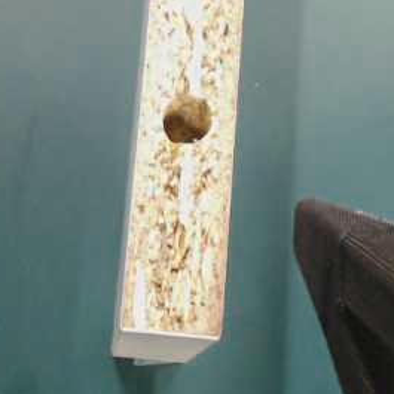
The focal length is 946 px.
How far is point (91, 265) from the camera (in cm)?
19.1
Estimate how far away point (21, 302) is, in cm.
18.9
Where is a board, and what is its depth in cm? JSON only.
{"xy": [192, 83], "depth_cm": 14.8}
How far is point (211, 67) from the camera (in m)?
0.149
